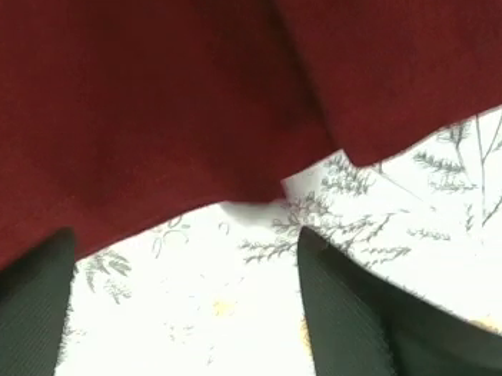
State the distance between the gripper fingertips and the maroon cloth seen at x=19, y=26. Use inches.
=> 2.6 inches
